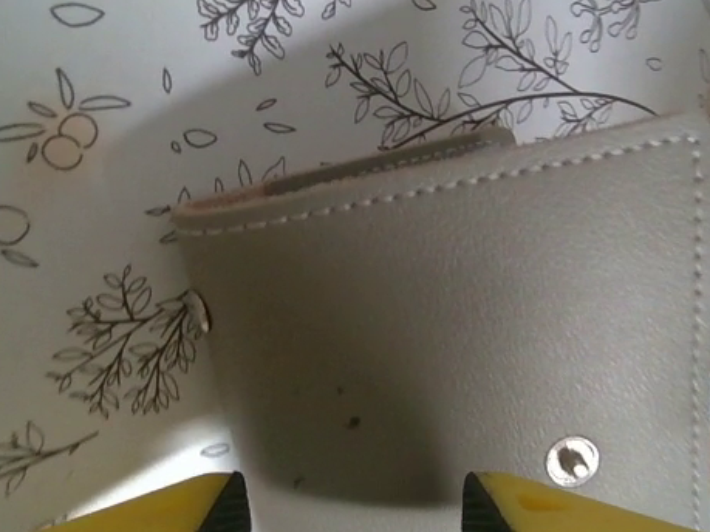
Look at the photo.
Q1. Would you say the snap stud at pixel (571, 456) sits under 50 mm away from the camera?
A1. No.

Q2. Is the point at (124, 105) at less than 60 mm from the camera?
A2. No.

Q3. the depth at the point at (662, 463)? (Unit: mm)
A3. 101 mm.

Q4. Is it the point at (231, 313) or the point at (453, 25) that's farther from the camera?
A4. The point at (453, 25).

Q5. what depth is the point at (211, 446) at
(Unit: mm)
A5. 109 mm.

